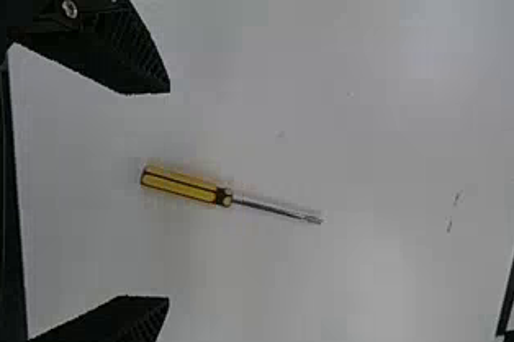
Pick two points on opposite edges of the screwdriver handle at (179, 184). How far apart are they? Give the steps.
True size ≈ 7.8 cm
Edge pixels: (143, 174), (233, 199)
Apparent size = √((233 − 143)² + (199 − 174)²) = 93 px
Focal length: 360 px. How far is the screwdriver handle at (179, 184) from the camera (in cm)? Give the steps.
Depth = focal length × true size ÷ apparent size = 360 × 7.8 ÷ 93 = 30.2 cm
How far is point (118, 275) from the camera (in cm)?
31.8
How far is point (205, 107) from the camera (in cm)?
31.4
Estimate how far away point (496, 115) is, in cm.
44.9
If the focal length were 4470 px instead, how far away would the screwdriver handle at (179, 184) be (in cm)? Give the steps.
Depth = focal length × true size ÷ apparent size = 4470 × 7.8 ÷ 93 = 374.9 cm
